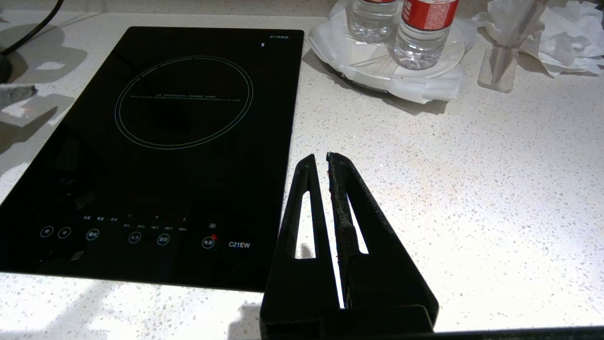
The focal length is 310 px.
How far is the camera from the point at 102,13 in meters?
0.579

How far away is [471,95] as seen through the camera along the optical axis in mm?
436

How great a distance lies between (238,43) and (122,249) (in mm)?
357

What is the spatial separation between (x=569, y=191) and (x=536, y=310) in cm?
15.4

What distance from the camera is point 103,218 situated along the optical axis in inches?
12.88

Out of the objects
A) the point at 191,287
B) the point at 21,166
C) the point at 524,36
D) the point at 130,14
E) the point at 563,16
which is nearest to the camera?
the point at 191,287

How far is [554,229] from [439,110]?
19.0 cm

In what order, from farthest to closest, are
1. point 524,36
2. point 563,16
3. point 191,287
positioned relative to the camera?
point 563,16
point 524,36
point 191,287

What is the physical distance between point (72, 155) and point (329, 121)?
12.72 inches

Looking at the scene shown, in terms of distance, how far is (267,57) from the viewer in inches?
19.03

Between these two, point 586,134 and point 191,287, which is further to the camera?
point 586,134

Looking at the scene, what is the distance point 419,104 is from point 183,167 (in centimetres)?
32.1

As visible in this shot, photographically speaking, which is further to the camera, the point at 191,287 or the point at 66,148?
the point at 66,148

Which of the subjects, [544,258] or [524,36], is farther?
[524,36]

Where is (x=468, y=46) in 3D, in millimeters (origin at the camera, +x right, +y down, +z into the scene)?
(260, -194, 484)

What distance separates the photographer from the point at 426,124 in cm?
40.5

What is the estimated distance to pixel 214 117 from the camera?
0.410 m

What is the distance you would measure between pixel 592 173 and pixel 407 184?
0.217 m

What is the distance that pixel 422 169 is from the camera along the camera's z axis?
0.364 meters

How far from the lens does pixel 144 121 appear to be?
40.8 centimetres

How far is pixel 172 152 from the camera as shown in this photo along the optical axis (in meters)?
0.376

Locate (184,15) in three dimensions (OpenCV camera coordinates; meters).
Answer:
(-0.216, -0.282, 0.563)

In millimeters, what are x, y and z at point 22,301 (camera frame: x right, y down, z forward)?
(-260, 122, 284)
